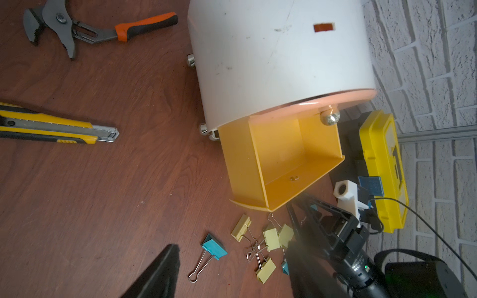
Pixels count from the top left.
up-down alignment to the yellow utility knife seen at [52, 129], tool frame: Up 2 cm
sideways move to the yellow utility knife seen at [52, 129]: Left 23 cm
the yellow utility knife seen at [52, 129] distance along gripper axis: 14 cm
